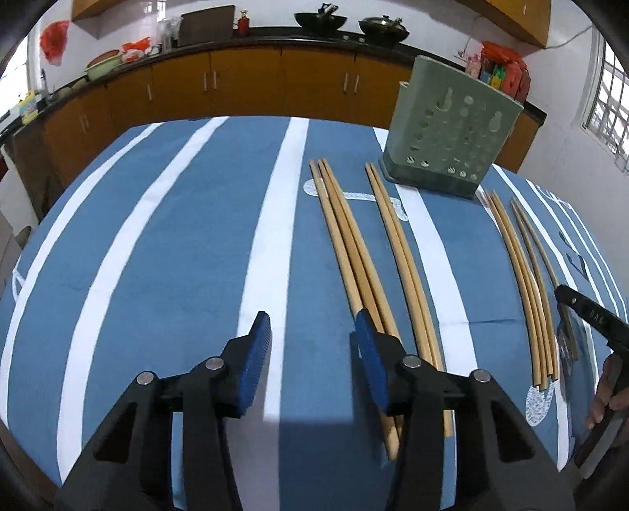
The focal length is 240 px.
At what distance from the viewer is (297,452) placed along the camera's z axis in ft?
0.303

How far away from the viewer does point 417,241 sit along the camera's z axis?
7.69 inches

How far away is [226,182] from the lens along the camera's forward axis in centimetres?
21.8

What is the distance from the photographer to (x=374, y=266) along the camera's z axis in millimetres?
166

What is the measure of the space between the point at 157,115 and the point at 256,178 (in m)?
1.438

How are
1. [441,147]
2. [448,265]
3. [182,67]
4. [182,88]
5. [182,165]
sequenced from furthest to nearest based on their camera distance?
[182,88], [182,67], [182,165], [441,147], [448,265]

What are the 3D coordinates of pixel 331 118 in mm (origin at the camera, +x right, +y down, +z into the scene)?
(99, -776, 1225)

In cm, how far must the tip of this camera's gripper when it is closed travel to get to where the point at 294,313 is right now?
1.7

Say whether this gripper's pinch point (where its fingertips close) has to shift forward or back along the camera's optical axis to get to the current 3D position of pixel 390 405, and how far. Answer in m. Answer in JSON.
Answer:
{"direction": "back", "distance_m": 0.068}

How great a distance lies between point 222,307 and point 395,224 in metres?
0.150

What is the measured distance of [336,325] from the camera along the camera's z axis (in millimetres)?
141

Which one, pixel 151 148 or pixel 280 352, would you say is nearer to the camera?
pixel 280 352

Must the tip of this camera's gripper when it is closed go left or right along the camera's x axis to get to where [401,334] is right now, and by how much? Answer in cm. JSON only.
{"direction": "right", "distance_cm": 5.6}

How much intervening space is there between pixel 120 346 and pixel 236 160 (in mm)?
215

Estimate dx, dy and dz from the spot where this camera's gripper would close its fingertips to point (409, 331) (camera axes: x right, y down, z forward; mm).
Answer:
(62, 14, 12)

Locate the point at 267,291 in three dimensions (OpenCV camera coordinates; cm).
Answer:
(-3.0, 2.3, 15.1)

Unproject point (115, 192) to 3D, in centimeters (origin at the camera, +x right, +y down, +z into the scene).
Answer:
(-22.2, -7.0, 19.8)

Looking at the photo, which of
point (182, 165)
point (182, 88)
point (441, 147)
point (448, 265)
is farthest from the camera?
point (182, 88)

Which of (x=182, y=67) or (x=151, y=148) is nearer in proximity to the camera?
(x=151, y=148)

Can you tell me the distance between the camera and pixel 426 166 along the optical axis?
0.758 ft

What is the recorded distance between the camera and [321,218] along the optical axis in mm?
199

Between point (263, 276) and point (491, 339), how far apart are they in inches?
6.97

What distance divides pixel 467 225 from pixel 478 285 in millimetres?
80

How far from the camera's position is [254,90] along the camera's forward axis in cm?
106.0

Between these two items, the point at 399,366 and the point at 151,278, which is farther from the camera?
the point at 151,278

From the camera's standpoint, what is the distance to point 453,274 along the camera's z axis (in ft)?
0.580

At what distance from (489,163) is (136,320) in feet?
1.201
